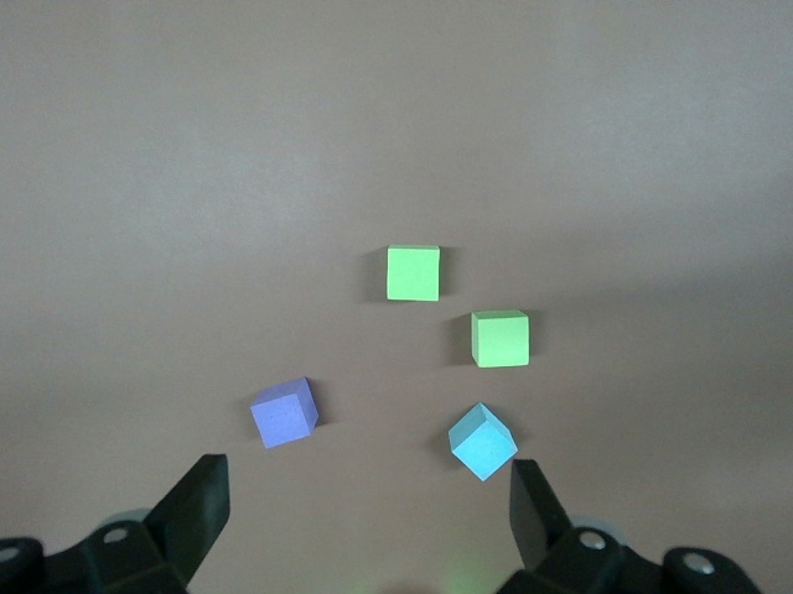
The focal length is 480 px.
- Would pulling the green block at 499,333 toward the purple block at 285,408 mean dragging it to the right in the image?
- no
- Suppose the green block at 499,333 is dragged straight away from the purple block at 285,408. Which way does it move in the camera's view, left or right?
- right
